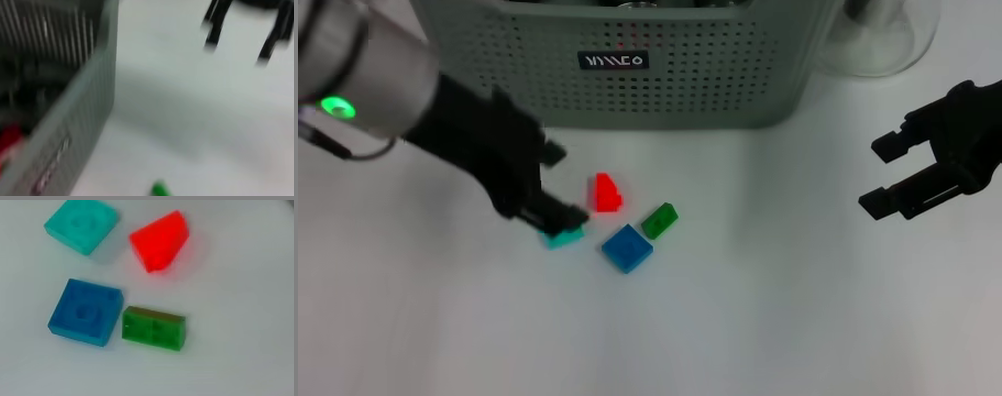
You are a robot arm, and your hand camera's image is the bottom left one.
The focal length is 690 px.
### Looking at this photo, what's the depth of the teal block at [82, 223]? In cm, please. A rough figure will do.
Around 40 cm

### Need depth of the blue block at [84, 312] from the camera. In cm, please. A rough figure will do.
Around 37 cm

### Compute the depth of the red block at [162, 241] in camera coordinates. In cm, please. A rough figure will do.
Around 38 cm

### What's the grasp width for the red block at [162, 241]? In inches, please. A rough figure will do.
Around 1 in

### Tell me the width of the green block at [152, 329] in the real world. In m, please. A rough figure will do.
Around 0.02 m

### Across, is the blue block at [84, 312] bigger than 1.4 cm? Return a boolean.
True

